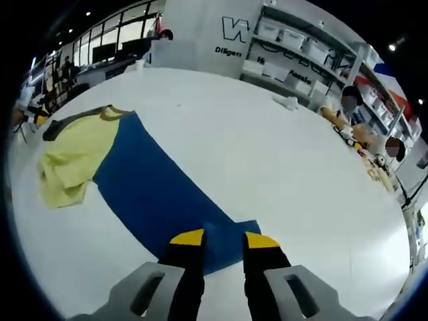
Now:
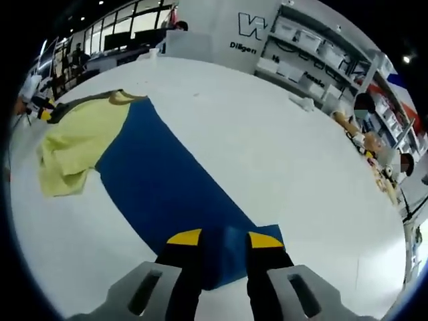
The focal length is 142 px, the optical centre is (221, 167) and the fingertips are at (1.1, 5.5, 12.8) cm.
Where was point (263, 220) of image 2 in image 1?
[243, 217]
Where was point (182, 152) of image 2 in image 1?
[169, 163]
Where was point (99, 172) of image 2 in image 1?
[97, 183]
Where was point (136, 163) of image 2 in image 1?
[128, 174]
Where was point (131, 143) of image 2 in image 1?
[122, 156]
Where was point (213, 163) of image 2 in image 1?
[196, 170]
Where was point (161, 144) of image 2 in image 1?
[148, 156]
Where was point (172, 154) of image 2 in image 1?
[158, 165]
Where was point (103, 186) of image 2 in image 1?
[102, 196]
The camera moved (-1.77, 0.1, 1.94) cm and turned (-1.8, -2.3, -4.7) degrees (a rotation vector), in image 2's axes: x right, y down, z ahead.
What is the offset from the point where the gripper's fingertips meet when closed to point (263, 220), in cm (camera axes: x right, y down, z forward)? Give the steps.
Same point in image 1: (243, 217)
Lens distortion: too large to triangulate
Estimated depth ≈ 16.8 cm
Right of the camera ≈ 5.4 cm
Down from the camera ≈ 6.8 cm
Offset = (right, down, depth) - fingertips = (5.4, 6.8, 16.8) - (1.1, 5.5, 12.8) = (4.3, 1.3, 4.0) cm
Between the fingers? no
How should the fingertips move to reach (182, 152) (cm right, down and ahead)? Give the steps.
Same point in image 1: (169, 163)
Lens distortion: small
Corrected for the turn = (169, 163) rotated by (1.8, 2.3, 4.7) degrees = (176, 155)
Parallax in x = 176 - 182 = -6 px, too small to triangulate
Estimated depth ≈ 20.5 cm
Right of the camera ≈ -5.9 cm
Down from the camera ≈ -2.3 cm
Offset = (right, down, depth) - fingertips = (-5.9, -2.3, 20.5) - (1.1, 5.5, 12.8) = (-7.0, -7.8, 7.7) cm
Between the fingers? no
